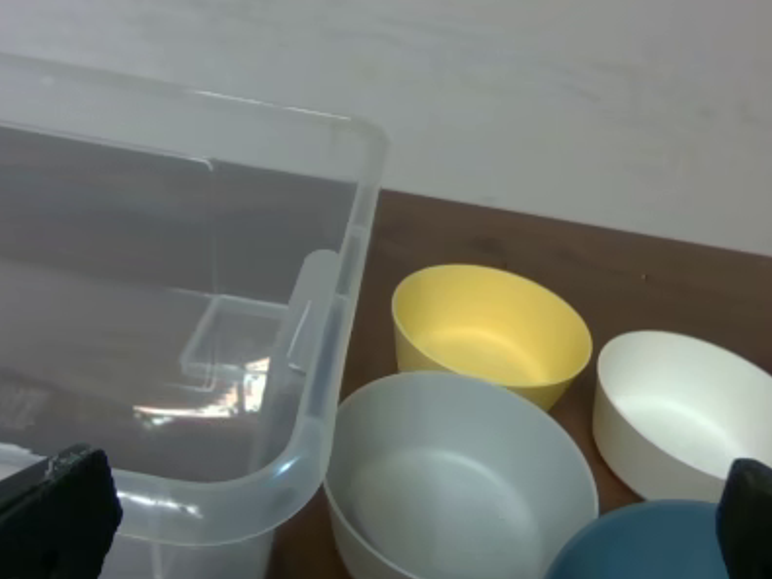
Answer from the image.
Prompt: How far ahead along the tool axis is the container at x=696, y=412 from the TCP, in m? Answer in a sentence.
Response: Moving straight along its axis, the tool tip reaches the level of the container at x=696, y=412 after 0.244 m.

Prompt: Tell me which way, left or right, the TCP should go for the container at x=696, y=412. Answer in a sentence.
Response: The side of the gripper that the container at x=696, y=412 is on is the right.

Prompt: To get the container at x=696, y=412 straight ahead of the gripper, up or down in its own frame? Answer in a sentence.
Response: To aim directly at the container at x=696, y=412, the end effector must shift, in its own frame, down.

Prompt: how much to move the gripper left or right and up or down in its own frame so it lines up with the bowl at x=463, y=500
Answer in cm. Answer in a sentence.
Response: In the gripper frame, pointing the fingers straight at the bowl at x=463, y=500 calls for a shift of 2.6 cm right and 15.3 cm down.

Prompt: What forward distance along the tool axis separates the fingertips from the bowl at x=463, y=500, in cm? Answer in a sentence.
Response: The axial distance from the jaws to the bowl at x=463, y=500 is 15.9 cm.

